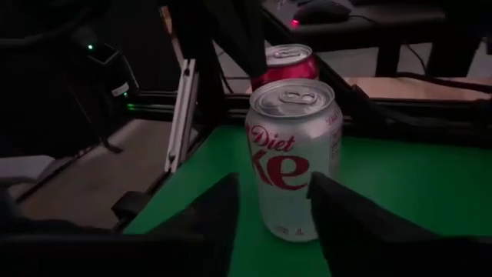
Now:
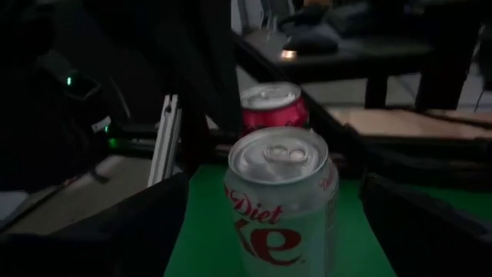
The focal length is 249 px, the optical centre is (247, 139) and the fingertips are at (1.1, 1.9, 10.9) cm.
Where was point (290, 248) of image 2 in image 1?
[300, 174]
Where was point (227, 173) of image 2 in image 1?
[247, 115]
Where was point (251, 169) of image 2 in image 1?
[270, 109]
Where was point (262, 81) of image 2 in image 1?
[275, 44]
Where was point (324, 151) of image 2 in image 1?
[331, 95]
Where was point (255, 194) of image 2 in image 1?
[273, 127]
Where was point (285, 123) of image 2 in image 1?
[298, 77]
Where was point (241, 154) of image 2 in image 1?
[260, 98]
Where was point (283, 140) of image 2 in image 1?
[295, 88]
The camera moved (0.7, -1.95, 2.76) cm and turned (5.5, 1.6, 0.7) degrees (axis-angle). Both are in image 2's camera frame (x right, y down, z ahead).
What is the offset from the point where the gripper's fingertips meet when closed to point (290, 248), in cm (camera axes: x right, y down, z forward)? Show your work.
Same point in image 1: (300, 174)
Lens distortion: small
Without the rotation = (300, 174) rotated by (-5.5, -1.6, -0.7) degrees = (294, 198)
Parallax in y = 198 - 248 = -50 px
Pixels from centre = 198 - 139 = 59 px
Depth = (focal length × move down - pixels from centre × move ahead) / parallax = (249 × (-1.95) - 59 × 2.76) / (-50) = (-485.55 - 162.84) / (-50) = -648.39 / (-50) = 13.0 cm
Right of the camera = (x - centre x) × depth / focal length = (290 - 247) × 13.0 / 249 = 2.2 cm
Down from the camera = (y - centre y) × depth / focal length = (248 - 139) × 13.0 / 249 = 5.7 cm
Offset = (right, down, depth) - fingertips = (2.2, 5.7, 13.0) - (1.1, 1.9, 10.9) = (1.1, 3.8, 2.1) cm
Between the fingers? no
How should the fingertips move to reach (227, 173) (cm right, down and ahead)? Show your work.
Same point in image 1: (247, 115)
Lens distortion: small
Without the rotation = (247, 115) rotated by (-5.5, -1.6, -0.7) degrees = (240, 139)
Parallax in y = 139 - 173 = -34 px
Pixels from centre = 139 - 139 = 0 px
Depth = (focal length × move down - pixels from centre × move ahead) / parallax = (249 × (-1.95) - 0 × 2.76) / (-34) = (-485.55 - 0) / (-34) = -485.55 / (-34) = 14.3 cm
Right of the camera = (x - centre x) × depth / focal length = (227 - 247) × 14.3 / 249 = -1.1 cm
Down from the camera = (y - centre y) × depth / focal length = (173 - 139) × 14.3 / 249 = 2.0 cm
Offset = (right, down, depth) - fingertips = (-1.1, 2.0, 14.3) - (1.1, 1.9, 10.9) = (-2.2, 0.1, 3.4) cm
Between the fingers? no
